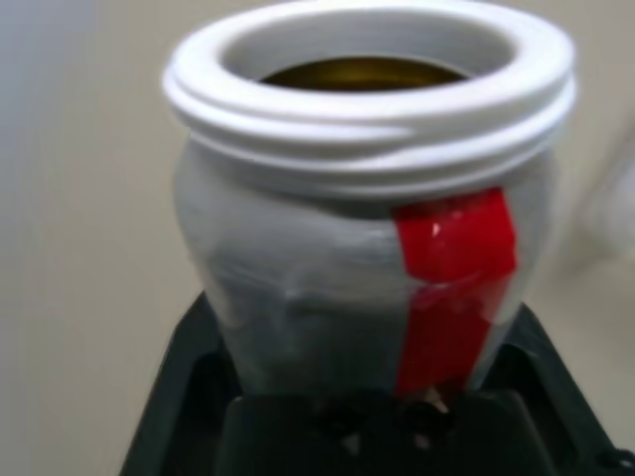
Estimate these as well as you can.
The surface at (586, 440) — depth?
0.065 meters

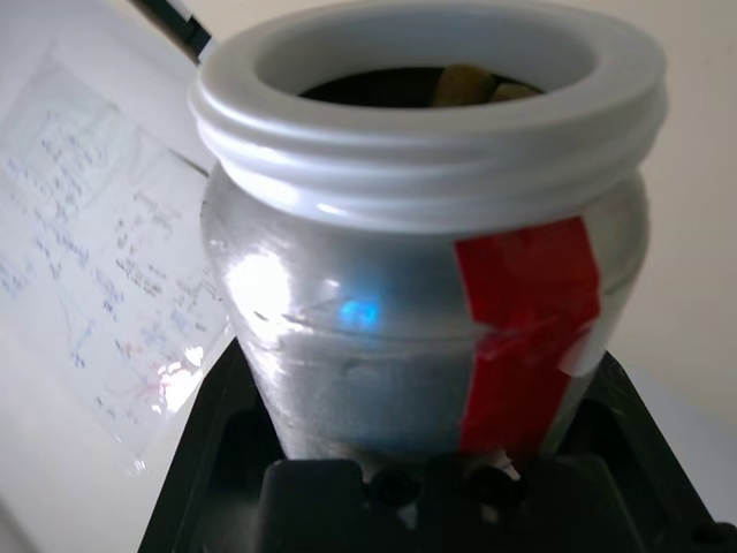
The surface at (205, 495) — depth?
0.068 meters

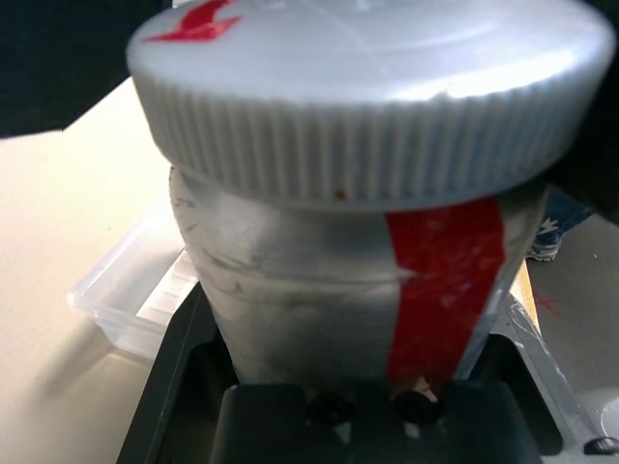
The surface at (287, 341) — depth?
0.064 meters

